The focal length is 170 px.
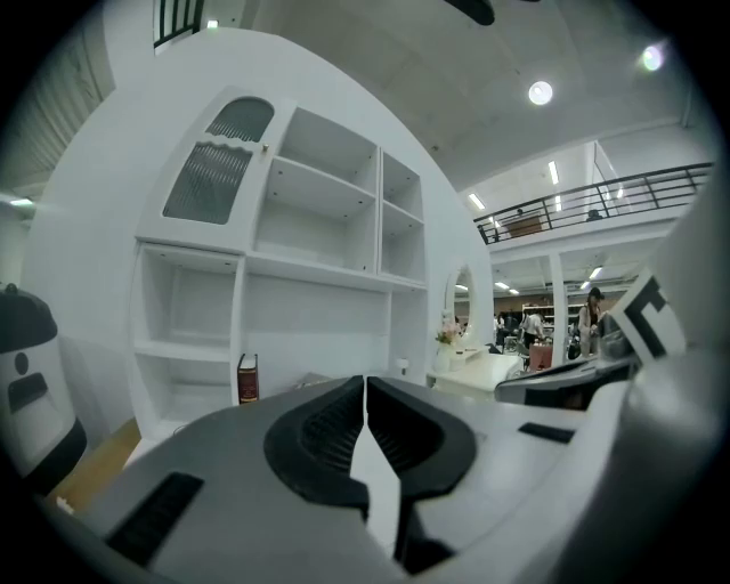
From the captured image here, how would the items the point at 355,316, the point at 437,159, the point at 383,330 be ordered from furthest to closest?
the point at 437,159 > the point at 383,330 > the point at 355,316

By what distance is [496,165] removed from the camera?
10.480ft

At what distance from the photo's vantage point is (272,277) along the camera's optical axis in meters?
0.636

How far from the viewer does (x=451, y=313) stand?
1.267 m

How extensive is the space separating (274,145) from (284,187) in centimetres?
17.1

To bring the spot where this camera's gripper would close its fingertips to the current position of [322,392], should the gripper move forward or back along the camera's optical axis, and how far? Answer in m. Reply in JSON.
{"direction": "back", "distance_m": 0.026}

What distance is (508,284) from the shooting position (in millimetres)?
4573

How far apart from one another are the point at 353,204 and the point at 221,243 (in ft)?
1.718

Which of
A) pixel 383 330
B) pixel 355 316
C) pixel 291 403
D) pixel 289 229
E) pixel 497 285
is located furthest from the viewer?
pixel 497 285

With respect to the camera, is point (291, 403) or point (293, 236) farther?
point (293, 236)

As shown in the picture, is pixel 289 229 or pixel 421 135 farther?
pixel 421 135

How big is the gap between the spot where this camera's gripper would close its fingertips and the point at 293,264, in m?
0.427

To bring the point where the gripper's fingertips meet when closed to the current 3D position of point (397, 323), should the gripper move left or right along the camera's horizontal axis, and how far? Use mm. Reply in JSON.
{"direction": "right", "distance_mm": 166}

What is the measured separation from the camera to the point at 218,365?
0.490 m

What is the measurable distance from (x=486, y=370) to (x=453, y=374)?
12.04 inches

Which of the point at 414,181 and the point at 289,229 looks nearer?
the point at 289,229

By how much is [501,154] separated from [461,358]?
5.167 meters

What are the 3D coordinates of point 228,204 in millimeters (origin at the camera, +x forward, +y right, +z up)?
(347, -349, 224)

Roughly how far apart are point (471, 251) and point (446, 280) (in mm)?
758

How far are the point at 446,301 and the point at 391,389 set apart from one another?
1.383 meters

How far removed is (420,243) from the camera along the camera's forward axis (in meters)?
0.806

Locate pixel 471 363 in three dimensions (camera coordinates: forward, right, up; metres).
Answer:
(1.273, 0.911, -0.611)

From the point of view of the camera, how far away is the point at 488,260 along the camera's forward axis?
213.2 cm

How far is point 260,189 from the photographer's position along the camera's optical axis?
15.45 inches

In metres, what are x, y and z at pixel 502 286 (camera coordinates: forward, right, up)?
(4.622, 4.359, 0.156)

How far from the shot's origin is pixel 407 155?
47.98 inches

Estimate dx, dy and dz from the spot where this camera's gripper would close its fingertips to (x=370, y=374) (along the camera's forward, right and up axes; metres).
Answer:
(0.738, 0.020, -0.380)
